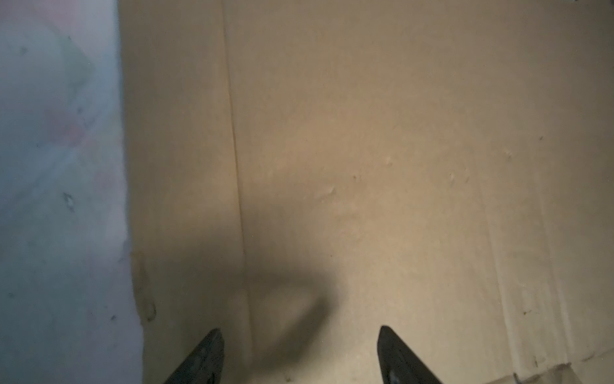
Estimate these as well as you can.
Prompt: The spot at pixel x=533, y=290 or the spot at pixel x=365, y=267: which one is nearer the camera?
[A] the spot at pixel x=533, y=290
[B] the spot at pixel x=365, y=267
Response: [B] the spot at pixel x=365, y=267

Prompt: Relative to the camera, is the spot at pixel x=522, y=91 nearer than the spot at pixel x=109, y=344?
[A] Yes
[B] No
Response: [B] No

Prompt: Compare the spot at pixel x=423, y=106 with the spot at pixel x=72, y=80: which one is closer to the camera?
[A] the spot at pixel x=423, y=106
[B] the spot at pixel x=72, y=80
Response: [B] the spot at pixel x=72, y=80

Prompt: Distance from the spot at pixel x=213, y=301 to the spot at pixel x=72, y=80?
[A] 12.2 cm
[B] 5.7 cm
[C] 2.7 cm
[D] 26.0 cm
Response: [A] 12.2 cm

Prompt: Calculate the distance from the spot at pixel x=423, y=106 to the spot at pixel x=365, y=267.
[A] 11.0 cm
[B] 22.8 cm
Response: [A] 11.0 cm

